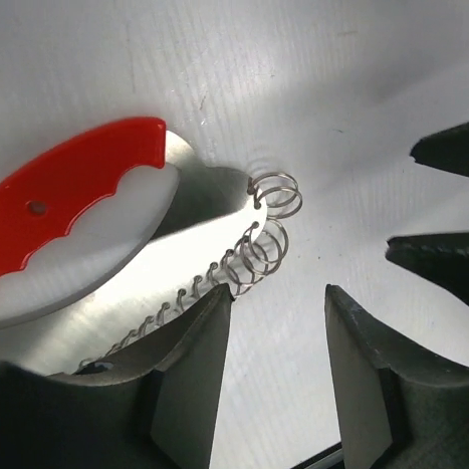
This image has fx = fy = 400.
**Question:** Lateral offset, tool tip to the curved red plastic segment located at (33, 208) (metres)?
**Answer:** 0.093 m to the left

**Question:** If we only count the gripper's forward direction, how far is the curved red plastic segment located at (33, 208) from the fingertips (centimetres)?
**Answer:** approximately 2.5 cm

